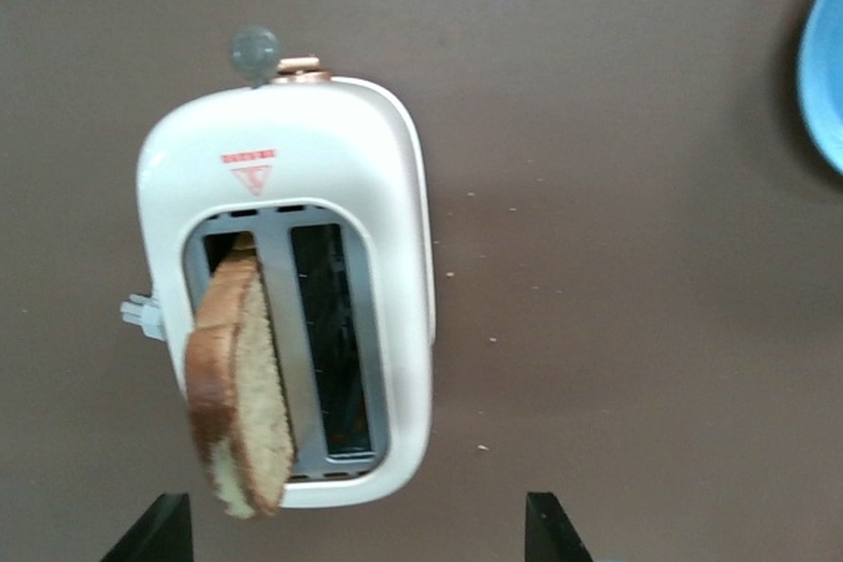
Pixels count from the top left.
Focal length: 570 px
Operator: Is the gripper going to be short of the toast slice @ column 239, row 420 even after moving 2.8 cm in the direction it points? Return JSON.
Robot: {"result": true}
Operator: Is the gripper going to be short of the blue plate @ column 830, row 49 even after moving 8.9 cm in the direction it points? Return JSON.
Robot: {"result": true}
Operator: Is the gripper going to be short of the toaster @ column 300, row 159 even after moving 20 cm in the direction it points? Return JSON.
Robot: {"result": false}
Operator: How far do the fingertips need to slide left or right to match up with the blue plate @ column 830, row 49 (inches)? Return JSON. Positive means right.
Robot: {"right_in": 11.3}
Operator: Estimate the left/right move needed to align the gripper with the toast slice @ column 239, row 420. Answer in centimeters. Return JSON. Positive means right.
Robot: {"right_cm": -5.0}
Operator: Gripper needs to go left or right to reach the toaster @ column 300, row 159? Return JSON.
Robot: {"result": "left"}
